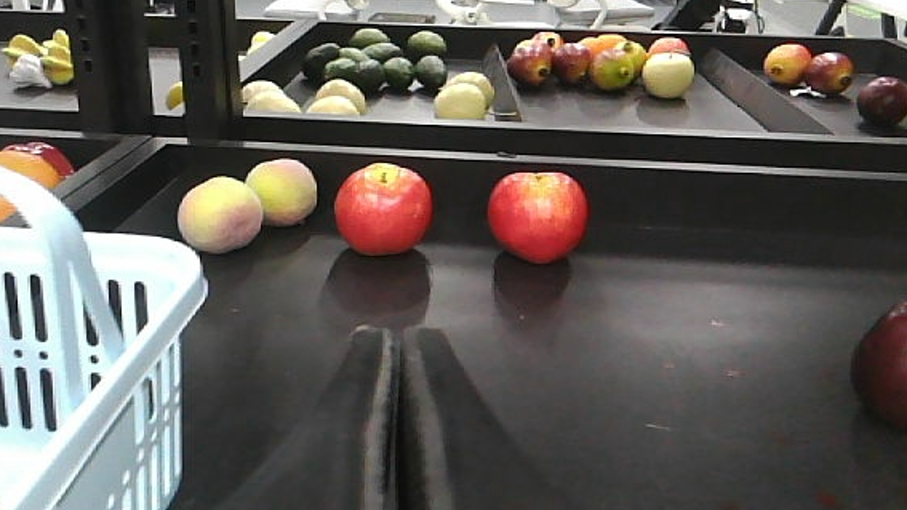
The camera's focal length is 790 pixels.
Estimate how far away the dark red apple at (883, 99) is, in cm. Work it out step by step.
Actual size ≈ 7.3 cm
Edge pixels: (883, 77), (883, 125)
Apparent size = 125 - 77 = 48 px
Depth = focal length * actual size / apparent size = 790 * 7.3 / 48 = 120.1 cm
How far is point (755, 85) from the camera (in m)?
1.30
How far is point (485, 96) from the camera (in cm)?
117.1
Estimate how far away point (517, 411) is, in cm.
56.5
